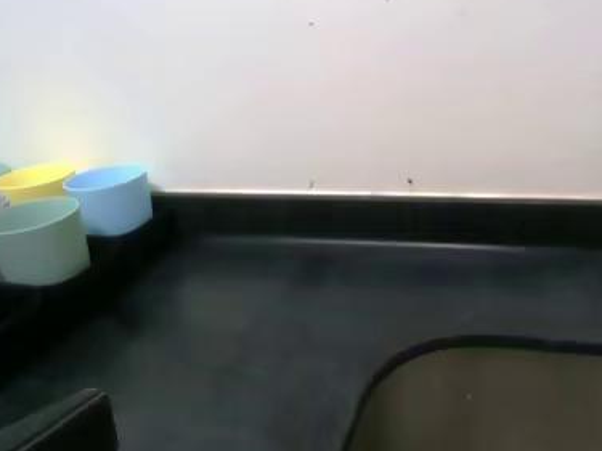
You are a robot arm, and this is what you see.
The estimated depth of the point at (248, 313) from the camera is 0.434 m.
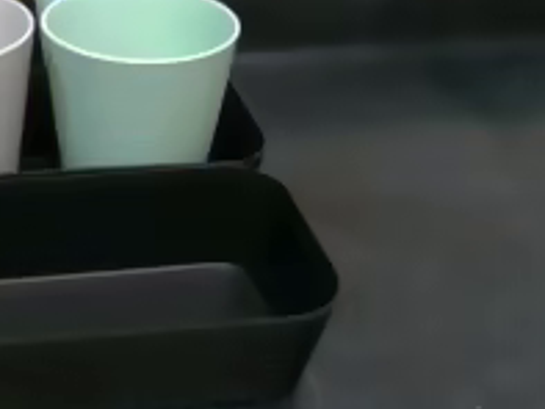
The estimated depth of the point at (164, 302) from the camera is 0.331 m.
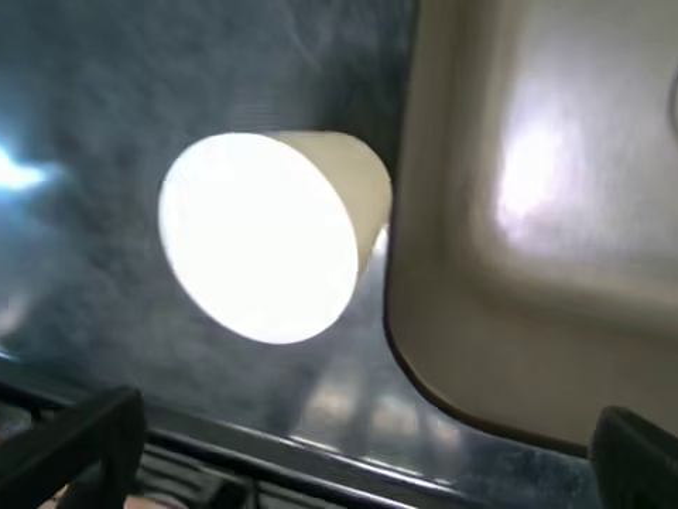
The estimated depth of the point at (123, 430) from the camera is 0.093 m.
